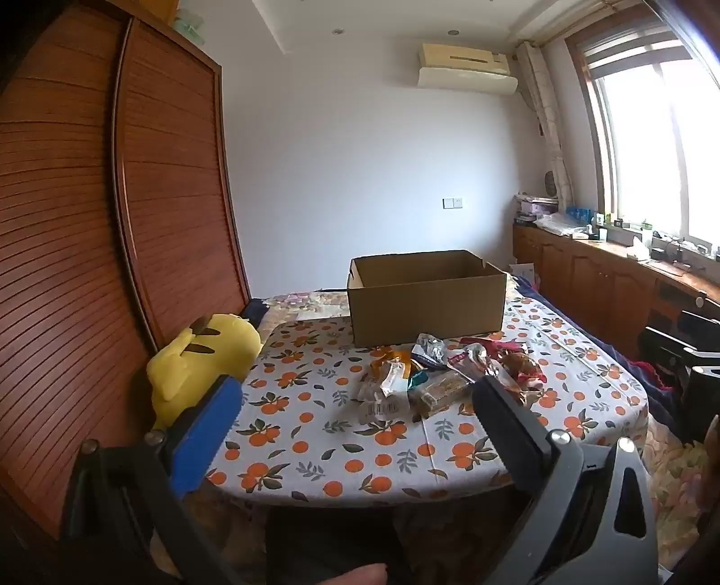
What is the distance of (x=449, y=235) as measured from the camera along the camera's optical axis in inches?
88.06

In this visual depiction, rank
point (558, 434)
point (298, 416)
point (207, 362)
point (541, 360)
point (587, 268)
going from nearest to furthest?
point (558, 434) → point (298, 416) → point (541, 360) → point (207, 362) → point (587, 268)

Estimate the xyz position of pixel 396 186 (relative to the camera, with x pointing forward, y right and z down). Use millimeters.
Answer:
(2101, 305, -904)

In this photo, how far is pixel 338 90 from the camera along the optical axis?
5.900 ft

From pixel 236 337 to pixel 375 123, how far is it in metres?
1.994

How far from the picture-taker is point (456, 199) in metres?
2.128

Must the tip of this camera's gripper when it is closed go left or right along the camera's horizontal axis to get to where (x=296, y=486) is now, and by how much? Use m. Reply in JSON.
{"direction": "left", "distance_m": 0.069}

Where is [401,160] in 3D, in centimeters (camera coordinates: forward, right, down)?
(202.5, 34.8, -110.5)

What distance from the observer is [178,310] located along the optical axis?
782 mm

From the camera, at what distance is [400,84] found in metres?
1.772

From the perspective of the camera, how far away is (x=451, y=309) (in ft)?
1.638

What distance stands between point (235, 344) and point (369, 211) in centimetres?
175.1

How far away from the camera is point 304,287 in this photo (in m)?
2.411

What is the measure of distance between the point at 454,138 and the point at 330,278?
1630 mm

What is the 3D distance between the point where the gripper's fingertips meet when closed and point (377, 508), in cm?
23.5

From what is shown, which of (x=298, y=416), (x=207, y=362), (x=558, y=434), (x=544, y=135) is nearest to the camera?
(x=558, y=434)

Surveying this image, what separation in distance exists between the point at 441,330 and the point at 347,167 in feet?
6.255

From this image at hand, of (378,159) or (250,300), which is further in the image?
(378,159)

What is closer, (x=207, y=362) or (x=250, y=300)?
(x=207, y=362)

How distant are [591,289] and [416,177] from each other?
1569mm

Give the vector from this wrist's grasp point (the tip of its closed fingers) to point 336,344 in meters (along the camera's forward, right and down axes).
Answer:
(0.427, -0.044, 0.059)

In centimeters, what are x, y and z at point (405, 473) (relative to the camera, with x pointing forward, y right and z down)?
(26.0, 5.2, 19.5)

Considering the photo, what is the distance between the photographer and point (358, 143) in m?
1.975

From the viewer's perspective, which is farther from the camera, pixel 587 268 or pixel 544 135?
pixel 544 135

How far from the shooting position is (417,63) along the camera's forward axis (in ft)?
5.519

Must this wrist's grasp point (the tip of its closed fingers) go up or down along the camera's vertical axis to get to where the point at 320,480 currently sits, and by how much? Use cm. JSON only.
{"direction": "down", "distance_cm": 17.0}

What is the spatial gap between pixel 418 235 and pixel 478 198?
635mm
